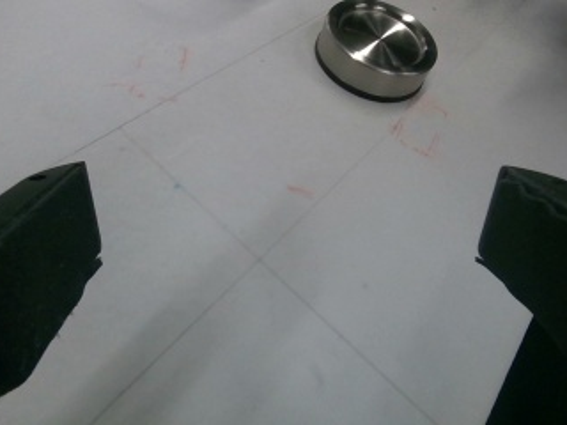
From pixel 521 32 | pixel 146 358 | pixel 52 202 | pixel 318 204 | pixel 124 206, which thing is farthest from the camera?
pixel 521 32

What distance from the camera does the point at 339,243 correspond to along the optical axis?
0.584ft

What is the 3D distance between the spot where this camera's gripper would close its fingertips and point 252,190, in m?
0.074

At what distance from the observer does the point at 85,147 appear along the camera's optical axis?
6.68 inches

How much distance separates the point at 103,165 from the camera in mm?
168

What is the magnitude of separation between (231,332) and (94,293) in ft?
0.175

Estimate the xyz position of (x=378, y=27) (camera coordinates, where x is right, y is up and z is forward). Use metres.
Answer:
(0.058, 0.115, 0.240)

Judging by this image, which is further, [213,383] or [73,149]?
[73,149]

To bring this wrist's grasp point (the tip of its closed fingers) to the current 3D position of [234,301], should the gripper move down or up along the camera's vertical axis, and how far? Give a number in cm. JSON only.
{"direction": "down", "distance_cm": 4.0}

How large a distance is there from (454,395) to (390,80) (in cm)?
16.3

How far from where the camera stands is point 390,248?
7.22 inches

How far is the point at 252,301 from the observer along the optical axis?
15.4 cm

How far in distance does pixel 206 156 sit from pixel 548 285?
0.146m

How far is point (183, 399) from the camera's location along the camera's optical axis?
0.131m

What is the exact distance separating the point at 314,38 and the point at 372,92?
58 millimetres

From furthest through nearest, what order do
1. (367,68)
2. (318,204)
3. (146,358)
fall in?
(367,68) > (318,204) > (146,358)

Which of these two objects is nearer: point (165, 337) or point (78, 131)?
point (165, 337)

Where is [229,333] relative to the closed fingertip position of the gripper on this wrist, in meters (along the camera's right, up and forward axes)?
(-0.020, -0.051, 0.038)

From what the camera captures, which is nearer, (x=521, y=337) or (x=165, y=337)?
(x=165, y=337)

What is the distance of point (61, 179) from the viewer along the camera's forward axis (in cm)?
6.9

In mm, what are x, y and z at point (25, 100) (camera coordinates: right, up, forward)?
(-121, 53, 174)

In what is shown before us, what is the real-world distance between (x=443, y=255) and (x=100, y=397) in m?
0.158

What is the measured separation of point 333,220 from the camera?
0.602ft

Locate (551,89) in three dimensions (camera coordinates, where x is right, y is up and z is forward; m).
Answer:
(0.194, 0.089, 0.285)

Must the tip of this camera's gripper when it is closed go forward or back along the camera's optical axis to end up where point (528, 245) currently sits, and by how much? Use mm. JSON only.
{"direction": "back", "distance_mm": 32}

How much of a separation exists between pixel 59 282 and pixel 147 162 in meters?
0.114

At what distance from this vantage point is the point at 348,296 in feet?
0.543
